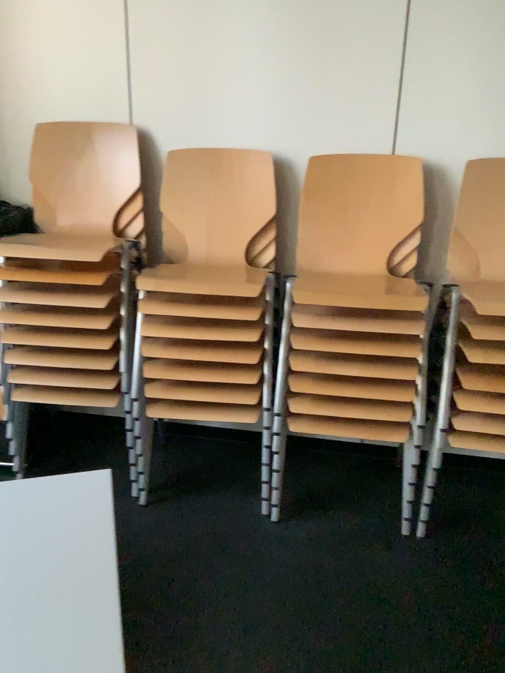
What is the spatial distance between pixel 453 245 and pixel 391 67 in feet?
2.19

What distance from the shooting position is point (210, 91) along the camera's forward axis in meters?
2.36

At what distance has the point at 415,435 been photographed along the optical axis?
2.17 meters

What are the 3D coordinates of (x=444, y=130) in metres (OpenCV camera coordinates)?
(0.69, -0.74, 2.27)

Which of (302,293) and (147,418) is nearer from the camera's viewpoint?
(302,293)

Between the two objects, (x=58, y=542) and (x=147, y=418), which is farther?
(x=147, y=418)

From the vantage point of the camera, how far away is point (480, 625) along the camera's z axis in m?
1.95

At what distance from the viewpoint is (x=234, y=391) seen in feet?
7.28

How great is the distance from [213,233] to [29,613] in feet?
5.38

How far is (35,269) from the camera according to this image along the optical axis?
83.6 inches

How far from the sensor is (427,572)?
2157 mm

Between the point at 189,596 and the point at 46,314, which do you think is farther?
the point at 46,314

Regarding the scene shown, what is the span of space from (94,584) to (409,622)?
1239 mm

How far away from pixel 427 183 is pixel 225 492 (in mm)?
1432

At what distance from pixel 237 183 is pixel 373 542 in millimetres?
1414

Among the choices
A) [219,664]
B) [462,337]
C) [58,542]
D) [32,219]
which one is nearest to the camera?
[58,542]

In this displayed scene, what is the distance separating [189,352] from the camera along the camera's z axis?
215 centimetres

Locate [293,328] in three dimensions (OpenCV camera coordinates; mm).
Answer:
(139, -26, 2151)

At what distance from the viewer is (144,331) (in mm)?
2133

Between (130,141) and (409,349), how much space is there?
4.31 ft

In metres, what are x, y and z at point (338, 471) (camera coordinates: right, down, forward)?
(0.37, 0.58, 2.71)

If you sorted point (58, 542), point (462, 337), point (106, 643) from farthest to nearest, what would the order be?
point (462, 337) > point (58, 542) > point (106, 643)

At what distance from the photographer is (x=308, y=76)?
228cm
